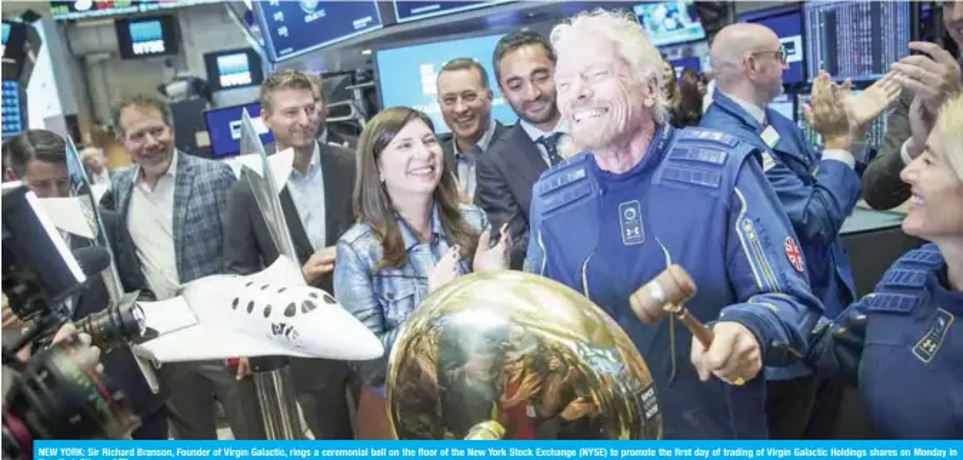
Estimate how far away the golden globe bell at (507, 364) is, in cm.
73.6
